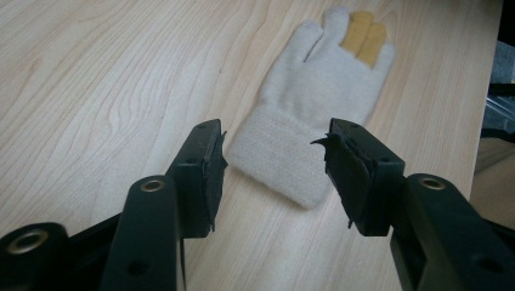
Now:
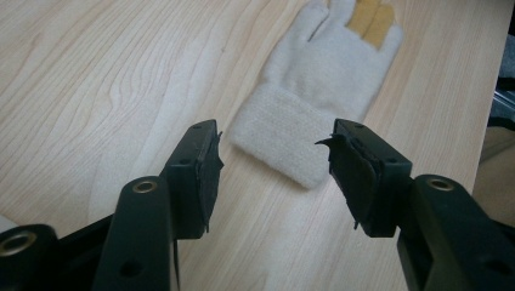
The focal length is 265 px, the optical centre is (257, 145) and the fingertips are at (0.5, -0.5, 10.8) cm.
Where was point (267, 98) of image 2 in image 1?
[265, 120]
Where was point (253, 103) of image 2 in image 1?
[251, 125]
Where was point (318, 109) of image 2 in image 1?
[316, 130]
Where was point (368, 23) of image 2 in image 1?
[362, 42]
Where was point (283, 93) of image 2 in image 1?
[281, 115]
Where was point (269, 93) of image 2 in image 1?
[266, 115]
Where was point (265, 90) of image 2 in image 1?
[263, 111]
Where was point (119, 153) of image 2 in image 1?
[119, 177]
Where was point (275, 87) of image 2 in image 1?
[272, 109]
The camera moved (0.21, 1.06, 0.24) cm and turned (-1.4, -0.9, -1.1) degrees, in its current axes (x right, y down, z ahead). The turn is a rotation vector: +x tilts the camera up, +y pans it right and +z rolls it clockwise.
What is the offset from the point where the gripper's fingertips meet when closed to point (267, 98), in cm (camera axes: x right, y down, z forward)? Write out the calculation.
Same point in image 1: (265, 120)
Lens distortion: small
With the camera's turn undone = (265, 120) rotated by (1.4, 0.9, 1.1) degrees = (270, 114)
Disparity in y = 114 − 98 = 16 px
Pixels from centre = 114 − 145 = -31 px
Depth = (focal length × move down − pixels from centre × move ahead) ÷ disparity = (265 × 1.06 − (-31) × 0.24) ÷ 16 = (280.9 − (-7.44)) ÷ 16 = 288.34 ÷ 16 = 18.0 cm
Right of the camera = (x − centre x) × depth ÷ focal length = (267 − 257) × 18.0 ÷ 265 = 0.7 cm
Down from the camera = (y − centre y) × depth ÷ focal length = (98 − 145) × 18.0 ÷ 265 = -3.2 cm
From the fingertips = (right, down, depth) − fingertips = (0.7, -3.2, 18.0) − (0.5, -0.5, 10.8) = (0.2, -2.7, 7.2) cm
Between the fingers? no
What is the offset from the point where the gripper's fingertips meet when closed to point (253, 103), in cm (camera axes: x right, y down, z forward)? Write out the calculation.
Same point in image 1: (251, 125)
Lens distortion: small
With the camera's turn undone = (251, 125) rotated by (1.4, 0.9, 1.1) degrees = (256, 118)
Disparity in y = 118 − 103 = 15 px
Pixels from centre = 118 − 145 = -27 px
Depth = (focal length × move down − pixels from centre × move ahead) ÷ disparity = (265 × 1.06 − (-27) × 0.24) ÷ 15 = (280.9 − (-6.48)) ÷ 15 = 287.38 ÷ 15 = 19.2 cm
Right of the camera = (x − centre x) × depth ÷ focal length = (253 − 257) × 19.2 ÷ 265 = -0.3 cm
Down from the camera = (y − centre y) × depth ÷ focal length = (103 − 145) × 19.2 ÷ 265 = -3.0 cm
From the fingertips = (right, down, depth) − fingertips = (-0.3, -3.0, 19.2) − (0.5, -0.5, 10.8) = (-0.8, -2.5, 8.4) cm
Between the fingers? no
